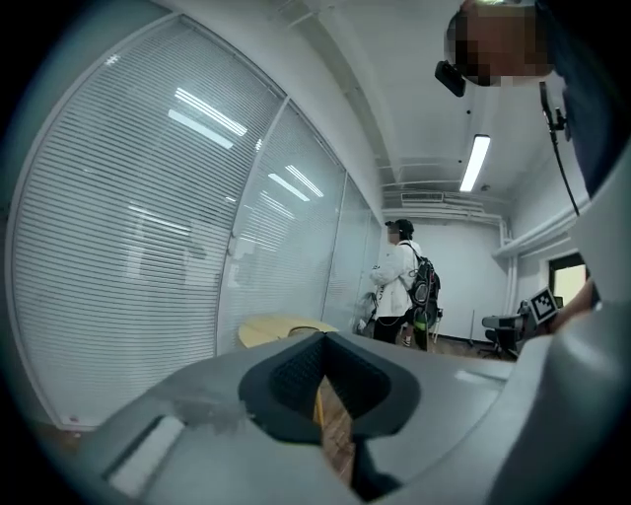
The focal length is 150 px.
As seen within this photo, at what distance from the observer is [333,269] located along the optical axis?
174.4cm

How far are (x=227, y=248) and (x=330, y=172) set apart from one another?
1.311m

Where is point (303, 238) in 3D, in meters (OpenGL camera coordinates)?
(-0.142, 0.150, -1.268)

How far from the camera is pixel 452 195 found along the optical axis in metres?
2.299

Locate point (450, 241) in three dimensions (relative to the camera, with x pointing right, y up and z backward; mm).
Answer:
(2908, 325, -2697)

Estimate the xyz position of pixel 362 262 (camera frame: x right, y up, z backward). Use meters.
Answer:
(0.733, -0.125, -2.506)

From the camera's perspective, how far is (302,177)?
1.176m

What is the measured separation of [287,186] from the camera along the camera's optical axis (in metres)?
1.063

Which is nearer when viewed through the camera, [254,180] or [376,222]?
[254,180]

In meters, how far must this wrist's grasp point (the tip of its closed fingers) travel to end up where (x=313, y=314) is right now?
1.493

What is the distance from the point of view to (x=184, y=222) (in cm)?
56.3

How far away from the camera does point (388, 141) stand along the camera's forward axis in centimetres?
204.6

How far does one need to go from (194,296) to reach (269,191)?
30.90 inches

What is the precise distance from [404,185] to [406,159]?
2.318ft

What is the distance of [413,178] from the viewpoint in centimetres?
263.8

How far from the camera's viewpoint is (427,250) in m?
2.943

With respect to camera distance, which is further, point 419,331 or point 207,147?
point 419,331

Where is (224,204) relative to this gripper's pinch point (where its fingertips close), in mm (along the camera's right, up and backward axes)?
(-532, 334, -604)

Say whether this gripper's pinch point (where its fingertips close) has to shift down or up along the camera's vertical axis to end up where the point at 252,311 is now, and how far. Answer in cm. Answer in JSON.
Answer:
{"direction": "down", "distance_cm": 32.5}

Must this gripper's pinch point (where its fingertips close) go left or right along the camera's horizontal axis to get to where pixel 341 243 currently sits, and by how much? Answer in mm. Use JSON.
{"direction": "right", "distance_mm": 264}

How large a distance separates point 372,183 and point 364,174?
43.2cm

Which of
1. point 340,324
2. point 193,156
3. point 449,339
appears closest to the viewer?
point 193,156

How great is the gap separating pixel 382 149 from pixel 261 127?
8.050ft

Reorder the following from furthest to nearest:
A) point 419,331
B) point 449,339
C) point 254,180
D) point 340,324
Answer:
point 449,339 > point 340,324 > point 419,331 > point 254,180

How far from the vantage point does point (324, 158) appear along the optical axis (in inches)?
54.78

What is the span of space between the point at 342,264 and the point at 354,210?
0.805 metres

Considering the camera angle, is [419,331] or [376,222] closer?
[419,331]
